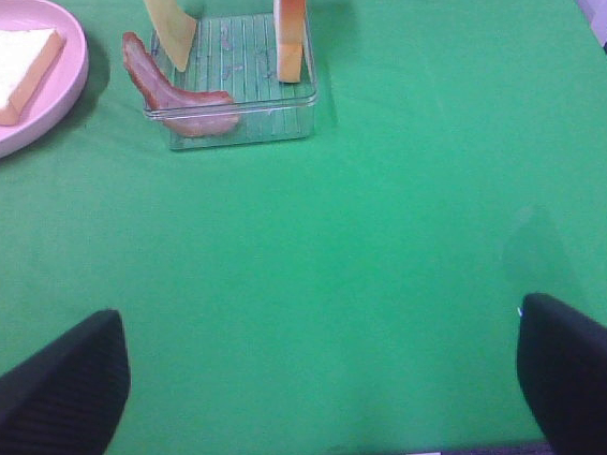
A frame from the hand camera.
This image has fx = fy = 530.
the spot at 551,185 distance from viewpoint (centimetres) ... 40
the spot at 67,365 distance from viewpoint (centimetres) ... 10
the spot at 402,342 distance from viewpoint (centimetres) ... 34
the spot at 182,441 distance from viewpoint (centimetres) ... 32
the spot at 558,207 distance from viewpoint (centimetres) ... 39
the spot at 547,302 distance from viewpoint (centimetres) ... 11
